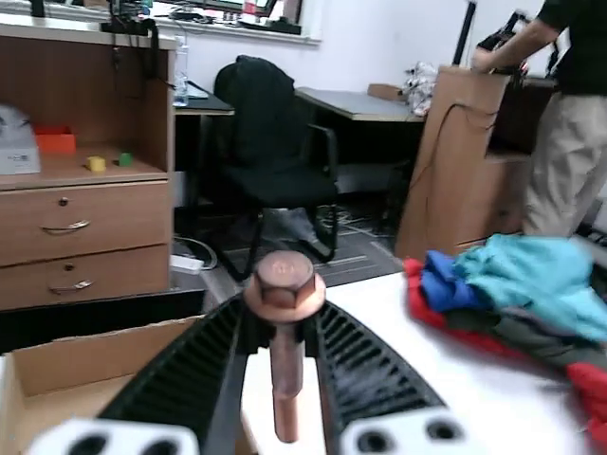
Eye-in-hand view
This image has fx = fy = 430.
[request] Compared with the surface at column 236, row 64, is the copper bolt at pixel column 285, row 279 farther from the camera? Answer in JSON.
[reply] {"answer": false}
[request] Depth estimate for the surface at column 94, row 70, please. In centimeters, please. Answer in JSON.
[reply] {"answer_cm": 154.1}
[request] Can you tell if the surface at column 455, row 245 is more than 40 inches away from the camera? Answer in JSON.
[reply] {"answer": true}
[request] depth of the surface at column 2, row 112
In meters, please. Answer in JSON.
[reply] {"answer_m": 1.375}
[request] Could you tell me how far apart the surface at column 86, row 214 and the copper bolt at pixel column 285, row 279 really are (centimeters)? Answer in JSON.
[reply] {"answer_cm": 145.1}
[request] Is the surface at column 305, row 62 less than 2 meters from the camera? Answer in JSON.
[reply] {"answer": false}
